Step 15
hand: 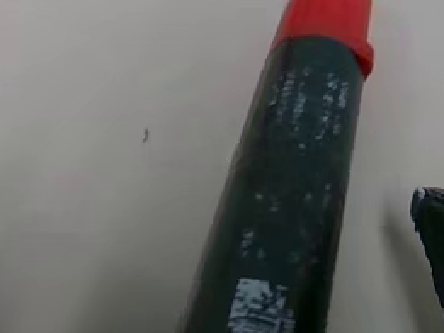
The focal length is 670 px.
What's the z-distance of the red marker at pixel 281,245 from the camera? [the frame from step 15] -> 0.088 m
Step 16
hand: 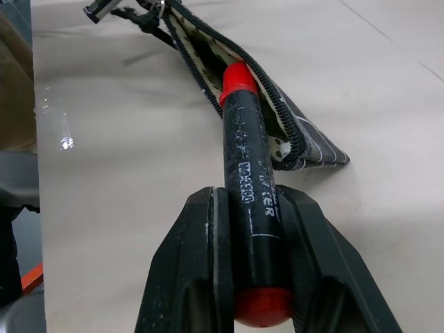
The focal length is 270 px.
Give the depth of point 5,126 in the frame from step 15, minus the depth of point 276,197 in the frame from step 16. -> 0.042 m
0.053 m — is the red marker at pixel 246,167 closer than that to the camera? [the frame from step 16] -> no
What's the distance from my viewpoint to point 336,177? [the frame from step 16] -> 0.218 m
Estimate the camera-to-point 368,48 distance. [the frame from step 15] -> 0.130 m
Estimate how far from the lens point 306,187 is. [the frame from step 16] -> 0.213 m
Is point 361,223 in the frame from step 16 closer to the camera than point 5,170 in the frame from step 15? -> no
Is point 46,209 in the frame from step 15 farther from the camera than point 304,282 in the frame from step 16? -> yes
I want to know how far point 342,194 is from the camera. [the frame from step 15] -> 0.105 m
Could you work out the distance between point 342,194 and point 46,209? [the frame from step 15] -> 0.050 m
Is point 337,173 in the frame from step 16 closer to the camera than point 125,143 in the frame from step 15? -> no
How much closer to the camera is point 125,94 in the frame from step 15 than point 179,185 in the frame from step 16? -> 0.084 m
